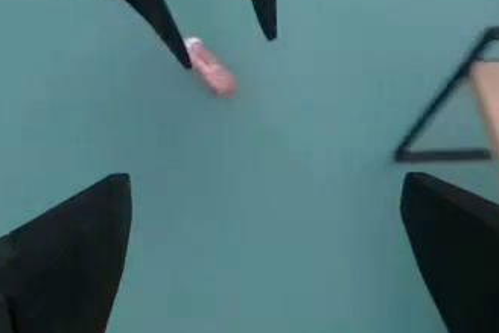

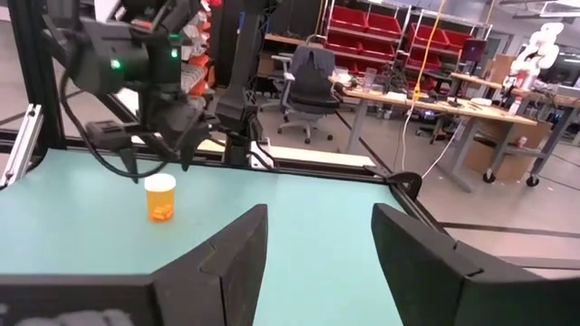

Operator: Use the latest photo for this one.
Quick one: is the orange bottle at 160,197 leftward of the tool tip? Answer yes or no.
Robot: yes
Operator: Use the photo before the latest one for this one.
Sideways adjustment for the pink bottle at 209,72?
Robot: left: 2.0 cm
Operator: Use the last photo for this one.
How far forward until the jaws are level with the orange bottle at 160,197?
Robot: 30.8 cm
